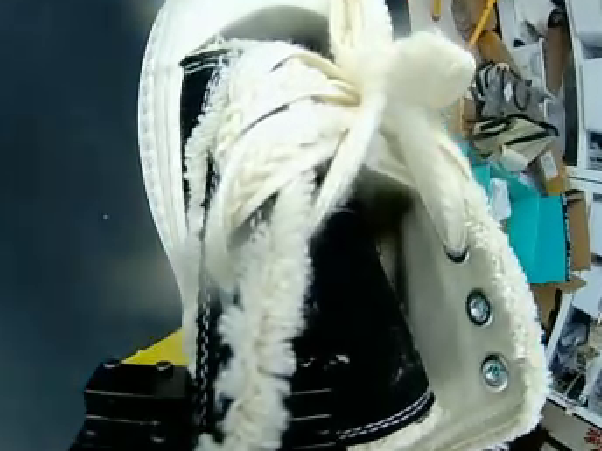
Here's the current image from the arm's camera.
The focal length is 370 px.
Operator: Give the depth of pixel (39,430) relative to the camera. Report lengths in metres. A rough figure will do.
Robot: Looks like 0.34m.
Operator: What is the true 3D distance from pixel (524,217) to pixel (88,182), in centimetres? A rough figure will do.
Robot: Estimated: 161cm.
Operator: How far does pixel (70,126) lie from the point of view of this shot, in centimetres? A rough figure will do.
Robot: Approximately 30cm.
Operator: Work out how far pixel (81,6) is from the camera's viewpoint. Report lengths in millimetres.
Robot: Somewhere near 275mm.
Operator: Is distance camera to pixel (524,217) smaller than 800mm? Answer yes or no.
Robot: no
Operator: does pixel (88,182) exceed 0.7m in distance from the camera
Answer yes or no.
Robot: no
